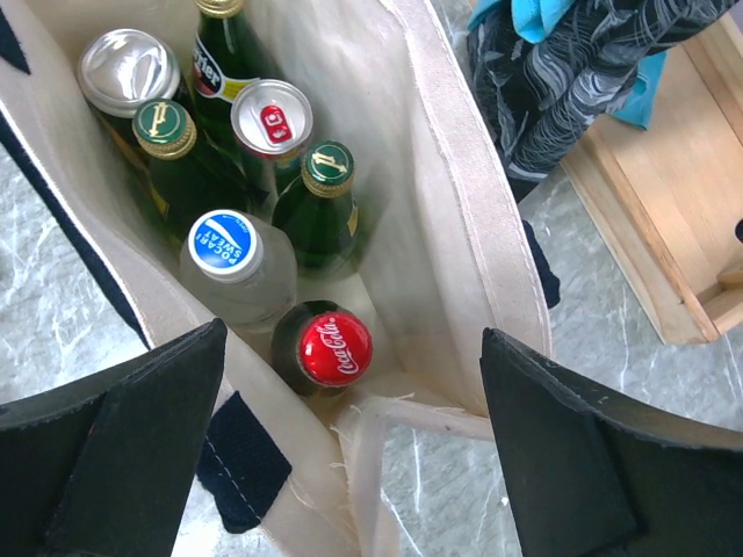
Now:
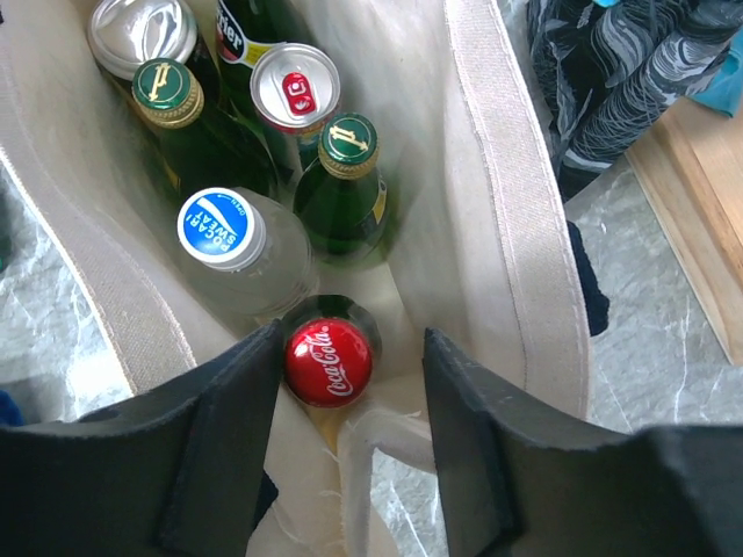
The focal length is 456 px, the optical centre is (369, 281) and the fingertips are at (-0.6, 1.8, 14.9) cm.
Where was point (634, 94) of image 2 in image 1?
[561, 116]
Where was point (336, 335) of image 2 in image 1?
[341, 324]
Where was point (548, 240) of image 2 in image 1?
[508, 236]
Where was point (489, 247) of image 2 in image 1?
[459, 246]
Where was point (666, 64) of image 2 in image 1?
[583, 92]
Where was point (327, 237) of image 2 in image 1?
[305, 251]
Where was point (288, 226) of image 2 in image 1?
[278, 241]
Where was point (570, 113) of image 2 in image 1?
[511, 132]
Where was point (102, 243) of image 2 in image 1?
[134, 259]
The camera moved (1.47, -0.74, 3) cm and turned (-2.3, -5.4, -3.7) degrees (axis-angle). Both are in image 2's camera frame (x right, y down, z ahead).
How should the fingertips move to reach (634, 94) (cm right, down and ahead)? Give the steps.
In image 1: (561, 116)
Lens distortion: small
Without the rotation = (561, 116) rotated by (2.3, 5.4, 3.7) degrees = (629, 102)
Shift in y = 102 - 94 = 8 px, too small to triangulate
Depth by eye ≈ 21.9 cm
Right of the camera ≈ 12.9 cm
Down from the camera ≈ -9.1 cm
Offset = (right, down, depth) - fingertips = (12.9, -9.1, 21.9) - (-0.6, 1.8, 14.9) = (13.5, -10.9, 7.0) cm
Would closing now pinch that exact spot? no
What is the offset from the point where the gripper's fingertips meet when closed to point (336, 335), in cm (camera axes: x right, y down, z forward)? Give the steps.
In image 1: (341, 324)
Lens distortion: small
Without the rotation = (341, 324) rotated by (2.3, 5.4, 3.7) degrees = (382, 305)
Shift in x = 382 - 336 = 46 px
Pixels from centre = 382 - 369 = 13 px
Depth = (focal length × move right - pixels from centre × move ahead) / shift = (456 × 1.47 - 13 × 3) / 46 = (670.32 - 39) / 46 = 631.32 / 46 = 13.7 cm
Right of the camera = (x - centre x) × depth / focal length = (336 - 369) × 13.7 / 456 = -1.0 cm
Down from the camera = (y - centre y) × depth / focal length = (335 - 281) × 13.7 / 456 = 1.6 cm
Offset = (right, down, depth) - fingertips = (-1.0, 1.6, 13.7) - (-0.6, 1.8, 14.9) = (-0.4, -0.2, -1.2) cm
Would closing now pinch that exact spot? maybe
